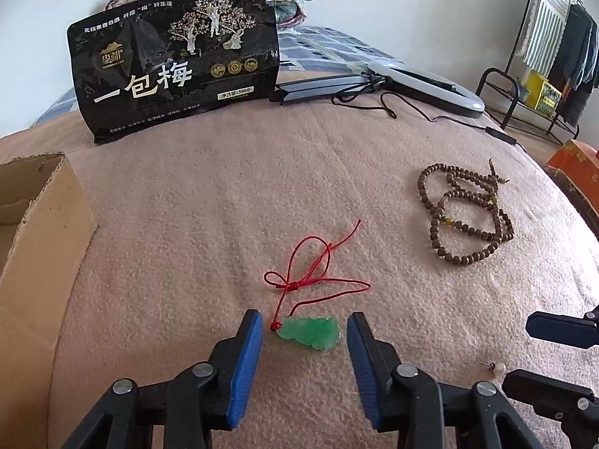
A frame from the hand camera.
Left/right direction to push the black snack bag located at 152,60 to the green jade pendant: right.
The vertical direction in the picture that takes the black snack bag located at 152,60 to the green jade pendant is down.
Pushing the black snack bag located at 152,60 to the green jade pendant moves it, in depth from the camera, closer
